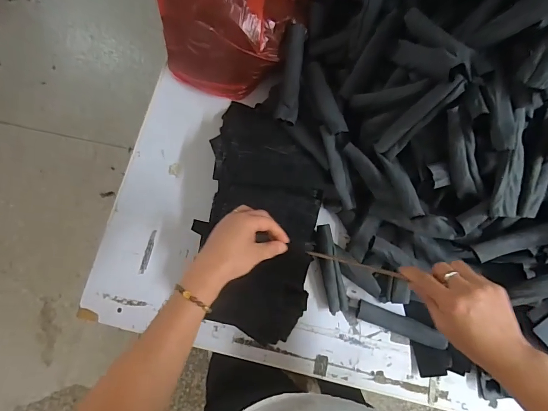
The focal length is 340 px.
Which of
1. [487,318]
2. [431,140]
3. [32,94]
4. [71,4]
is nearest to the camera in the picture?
[487,318]

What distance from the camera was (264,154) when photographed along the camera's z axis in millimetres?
577

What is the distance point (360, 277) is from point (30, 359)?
56.07 inches

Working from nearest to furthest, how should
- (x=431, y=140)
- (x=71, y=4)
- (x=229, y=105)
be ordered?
(x=431, y=140)
(x=229, y=105)
(x=71, y=4)

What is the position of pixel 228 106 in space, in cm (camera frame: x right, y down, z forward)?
(-9.4, -20.2, 69.3)

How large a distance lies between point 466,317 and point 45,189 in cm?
165.9

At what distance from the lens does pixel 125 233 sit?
627 mm

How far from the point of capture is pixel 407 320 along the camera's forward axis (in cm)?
59.5

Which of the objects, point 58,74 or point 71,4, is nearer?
point 58,74

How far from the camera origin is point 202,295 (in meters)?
0.382

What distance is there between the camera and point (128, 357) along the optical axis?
34.2 centimetres

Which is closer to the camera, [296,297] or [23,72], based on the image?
[296,297]

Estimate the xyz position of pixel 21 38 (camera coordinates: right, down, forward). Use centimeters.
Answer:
(-124.6, -82.5, 167.5)

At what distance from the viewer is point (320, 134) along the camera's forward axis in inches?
22.99

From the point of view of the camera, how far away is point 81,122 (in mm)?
1558

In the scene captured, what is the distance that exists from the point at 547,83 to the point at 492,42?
0.306ft

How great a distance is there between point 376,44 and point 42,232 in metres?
1.521

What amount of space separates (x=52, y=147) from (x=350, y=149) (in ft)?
4.902

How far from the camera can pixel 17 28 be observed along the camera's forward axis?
165.3 cm

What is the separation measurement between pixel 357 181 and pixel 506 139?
21.8cm

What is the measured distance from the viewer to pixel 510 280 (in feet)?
1.858

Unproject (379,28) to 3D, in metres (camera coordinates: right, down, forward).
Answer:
(0.165, -0.278, 0.532)

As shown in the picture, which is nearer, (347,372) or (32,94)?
(347,372)
